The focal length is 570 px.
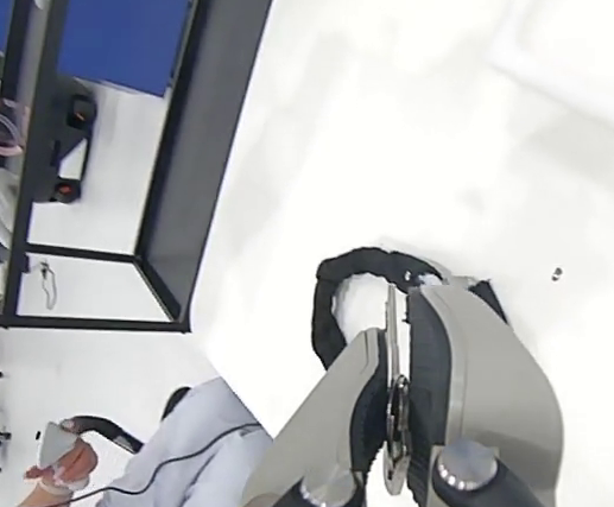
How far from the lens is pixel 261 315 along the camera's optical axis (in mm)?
642

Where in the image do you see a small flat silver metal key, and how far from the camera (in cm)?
(393, 404), 11.5 cm

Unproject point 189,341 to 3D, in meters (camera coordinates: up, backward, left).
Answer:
(-0.292, -1.982, 0.395)

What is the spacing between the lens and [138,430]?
7.225 feet

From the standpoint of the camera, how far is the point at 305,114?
1.986 ft

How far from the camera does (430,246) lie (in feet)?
1.473

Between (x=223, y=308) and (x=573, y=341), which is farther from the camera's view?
(x=223, y=308)

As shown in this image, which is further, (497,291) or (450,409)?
(497,291)

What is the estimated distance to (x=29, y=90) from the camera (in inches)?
41.55

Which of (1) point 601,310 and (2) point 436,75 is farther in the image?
(2) point 436,75

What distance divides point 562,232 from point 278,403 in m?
0.359

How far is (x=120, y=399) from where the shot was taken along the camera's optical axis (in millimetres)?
2354

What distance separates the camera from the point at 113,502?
976 millimetres

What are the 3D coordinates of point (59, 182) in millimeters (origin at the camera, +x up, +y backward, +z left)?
(321, -2907, 1129)

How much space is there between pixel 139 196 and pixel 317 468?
2409 millimetres

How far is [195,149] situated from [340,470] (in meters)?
1.224

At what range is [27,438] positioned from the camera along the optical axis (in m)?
3.261

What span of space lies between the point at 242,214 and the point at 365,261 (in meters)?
0.246
